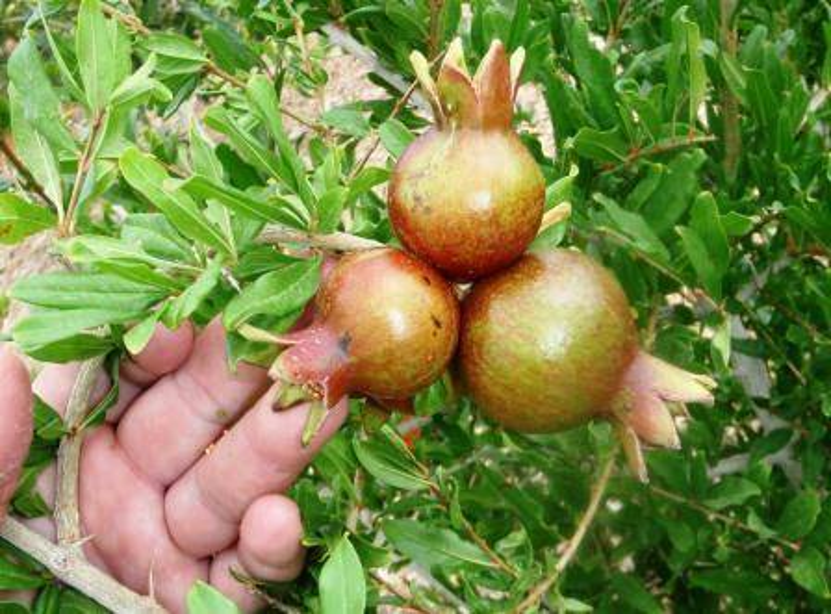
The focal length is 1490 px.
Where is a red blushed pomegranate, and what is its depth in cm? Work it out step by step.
Position in the image: (568, 355)
Opposite edges: (468, 295), (677, 436)
Span in pixels = √((677 − 468)² + (436 − 295)²) = 252 px
Real span ≈ 6.7 cm
Distance from the camera = focal length × real span ÷ span in pixels = 1490 × 6.7 ÷ 252 = 39.6 cm
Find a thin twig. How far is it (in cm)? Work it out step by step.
Position in the image: (73, 455)
Opposite edges: (62, 544), (86, 360)
Span in pixels = √((86 − 62)² + (544 − 360)²) = 186 px
Real span ≈ 5.6 cm
Distance from the camera = focal length × real span ÷ span in pixels = 1490 × 5.6 ÷ 186 = 44.9 cm
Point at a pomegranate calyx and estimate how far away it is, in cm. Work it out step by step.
Position in the image: (655, 405)
Opposite edges: (627, 460), (677, 368)
Span in pixels = √((677 − 627)² + (460 − 368)²) = 105 px
Real span ≈ 2.9 cm
Distance from the camera = focal length × real span ÷ span in pixels = 1490 × 2.9 ÷ 105 = 41.2 cm
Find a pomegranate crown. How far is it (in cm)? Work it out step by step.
Position in the image: (472, 91)
Opposite edges: (421, 88), (516, 88)
Span in pixels = 516 − 421 = 95 px
Real span ≈ 2.5 cm
Distance from the camera = focal length × real span ÷ span in pixels = 1490 × 2.5 ÷ 95 = 39.2 cm
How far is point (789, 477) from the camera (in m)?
0.614
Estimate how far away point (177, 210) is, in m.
0.384
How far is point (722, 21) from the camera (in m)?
0.518
